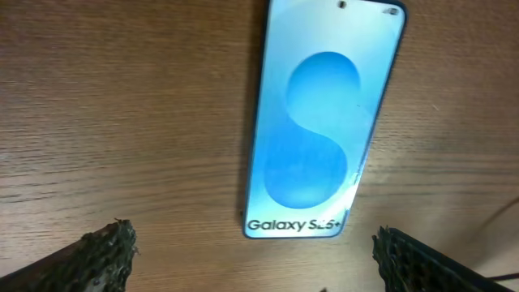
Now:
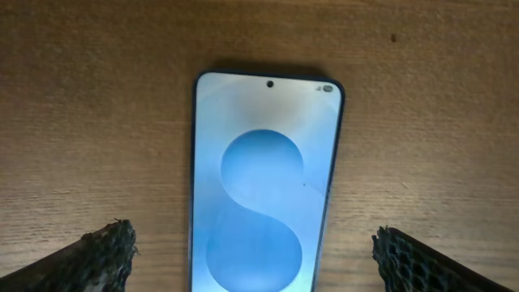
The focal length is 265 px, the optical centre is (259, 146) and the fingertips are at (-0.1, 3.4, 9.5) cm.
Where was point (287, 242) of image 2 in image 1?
[335, 160]
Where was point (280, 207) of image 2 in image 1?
[334, 127]
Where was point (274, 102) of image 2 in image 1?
[342, 24]
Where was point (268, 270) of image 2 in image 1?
[316, 185]
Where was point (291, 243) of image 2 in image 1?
[338, 161]
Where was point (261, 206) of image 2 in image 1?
[318, 127]
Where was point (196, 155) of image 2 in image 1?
[264, 77]
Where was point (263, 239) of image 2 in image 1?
[315, 158]
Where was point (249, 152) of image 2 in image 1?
[313, 75]
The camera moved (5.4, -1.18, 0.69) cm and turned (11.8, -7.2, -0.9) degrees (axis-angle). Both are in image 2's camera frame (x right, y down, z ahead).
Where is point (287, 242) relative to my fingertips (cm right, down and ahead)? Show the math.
In image 1: (335, 160)
Lens distortion: small
Corrected for the turn = (335, 160) rotated by (-11.8, 7.2, 0.9) degrees = (375, 220)
Disparity in x = 375 - 287 = 88 px
Pixels from centre = 375 - 259 = 116 px
Depth = (focal length * move right - pixels from centre * move ahead) / disparity = (265 * 5.4 - 116 * 0.69) / 88 = (1431 - 80.04) / 88 = 1350.96 / 88 = 15.4 cm
Right of the camera = (x - centre x) * depth / focal length = (287 - 259) * 15.4 / 265 = 1.6 cm
Down from the camera = (y - centre y) * depth / focal length = (242 - 146) * 15.4 / 265 = 5.6 cm
Offset = (right, down, depth) - fingertips = (1.6, 5.6, 15.4) - (-0.1, 3.4, 9.5) = (1.7, 2.2, 5.9) cm
If I closed now, would that point be between the fingertips? no
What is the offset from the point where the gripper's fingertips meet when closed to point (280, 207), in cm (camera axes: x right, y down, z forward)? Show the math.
In image 1: (334, 127)
Lens distortion: small
Corrected for the turn = (334, 127) rotated by (-11.8, 7.2, 0.9) degrees = (372, 184)
Disparity in x = 372 - 280 = 92 px
Pixels from centre = 372 - 259 = 113 px
Depth = (focal length * move right - pixels from centre * move ahead) / disparity = (265 * 5.4 - 113 * 0.69) / 92 = (1431 - 77.97) / 92 = 1353.03 / 92 = 14.7 cm
Right of the camera = (x - centre x) * depth / focal length = (280 - 259) * 14.7 / 265 = 1.2 cm
Down from the camera = (y - centre y) * depth / focal length = (207 - 146) * 14.7 / 265 = 3.4 cm
Offset = (right, down, depth) - fingertips = (1.2, 3.4, 14.7) - (-0.1, 3.4, 9.5) = (1.3, 0.0, 5.2) cm
If I closed now, would that point be between the fingertips? no
